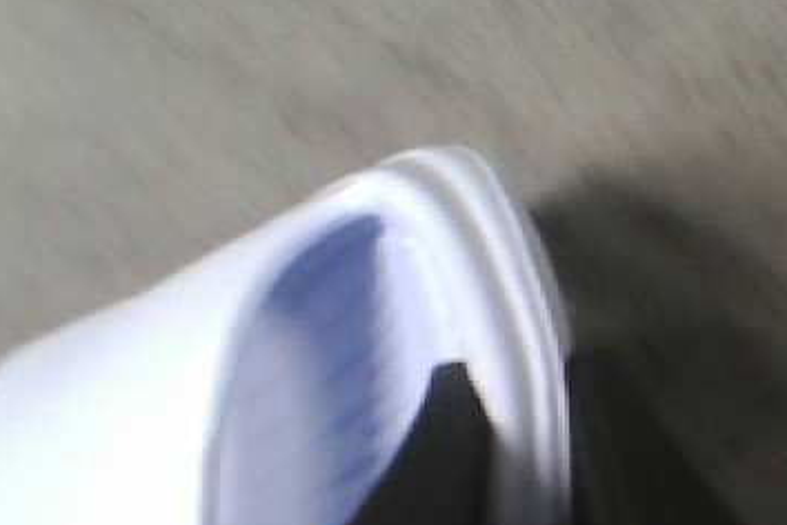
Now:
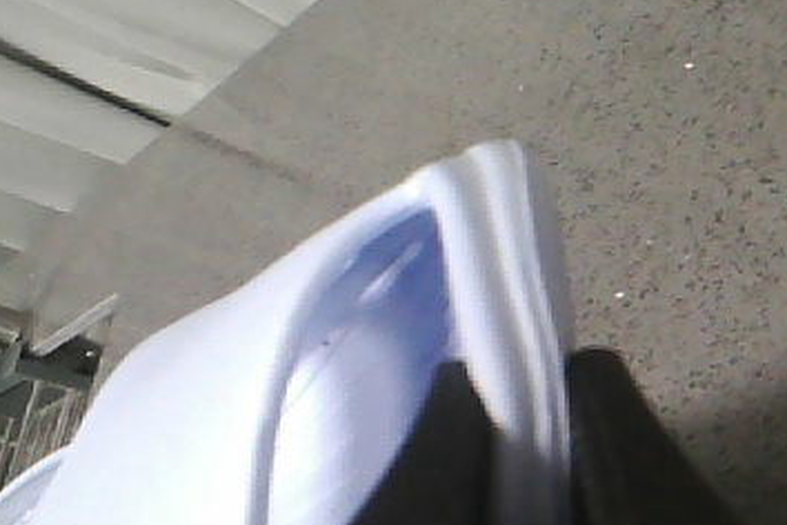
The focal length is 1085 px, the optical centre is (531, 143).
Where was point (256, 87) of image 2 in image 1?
out of view
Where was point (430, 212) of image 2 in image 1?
moved
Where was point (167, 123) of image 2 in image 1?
out of view
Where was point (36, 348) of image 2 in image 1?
out of view
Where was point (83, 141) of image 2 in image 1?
out of view
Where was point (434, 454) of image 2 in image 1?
on the gripper
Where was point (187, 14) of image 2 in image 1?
out of view
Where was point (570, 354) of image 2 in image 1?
on the gripper
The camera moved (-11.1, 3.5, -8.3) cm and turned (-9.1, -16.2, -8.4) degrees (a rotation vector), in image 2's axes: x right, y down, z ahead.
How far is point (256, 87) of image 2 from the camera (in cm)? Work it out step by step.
Same point in image 1: out of view, so can't triangulate
Estimated depth: about 90.1 cm
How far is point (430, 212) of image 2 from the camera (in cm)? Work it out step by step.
Same point in image 1: it moved, so can't triangulate
Estimated depth: about 14.6 cm
